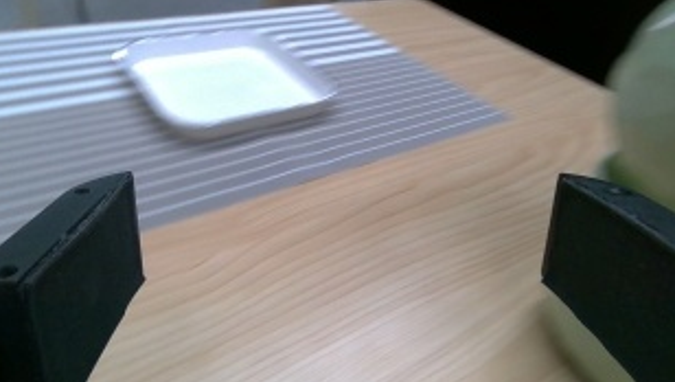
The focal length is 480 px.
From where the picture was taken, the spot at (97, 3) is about 2.073 m away.
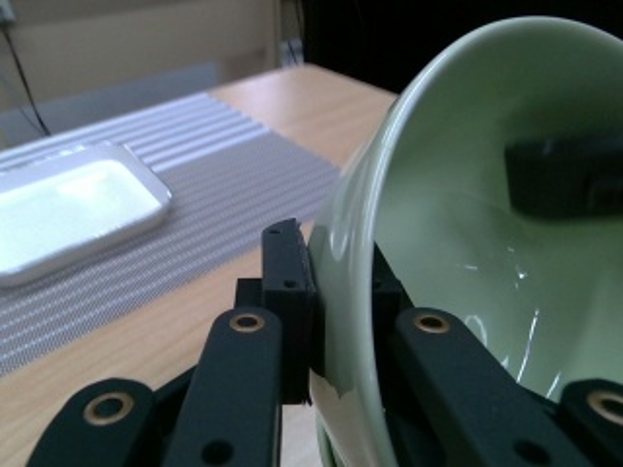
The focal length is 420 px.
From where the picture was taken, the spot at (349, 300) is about 0.071 m away.
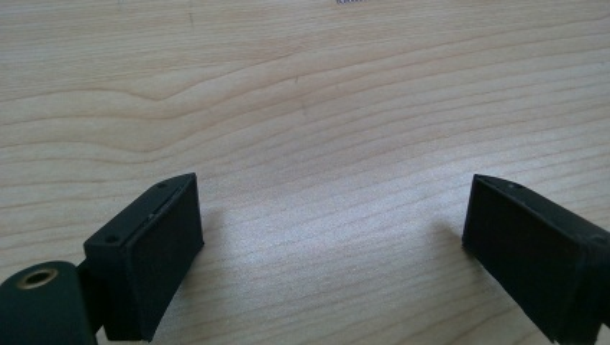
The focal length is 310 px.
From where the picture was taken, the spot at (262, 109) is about 0.126 m away.
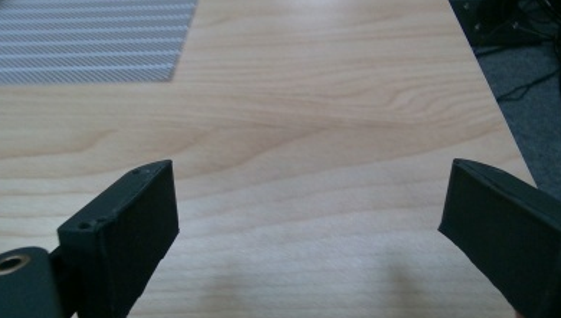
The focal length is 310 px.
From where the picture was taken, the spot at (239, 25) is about 0.207 m away.
